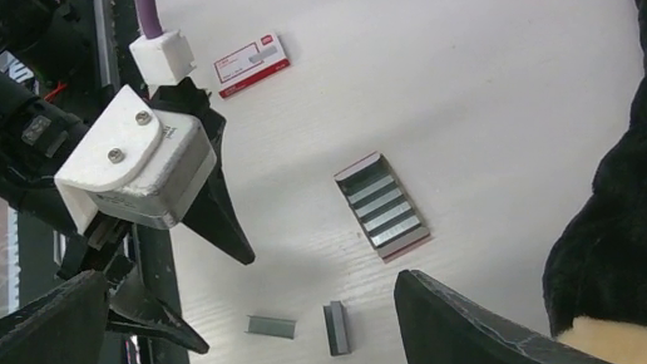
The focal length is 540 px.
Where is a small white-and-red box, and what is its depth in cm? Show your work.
Pixel: (256, 60)
Opposite edges: (218, 80), (283, 47)
Size in the image = √((283 - 218)² + (80 - 47)²) = 73 px
Physical size ≈ 6.4 cm
Distance from the camera = focal length · physical size / size in the image = 540 · 6.4 / 73 = 47.3 cm
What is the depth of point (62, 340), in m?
0.113
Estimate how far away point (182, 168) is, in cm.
20.5
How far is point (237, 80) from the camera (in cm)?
48.0
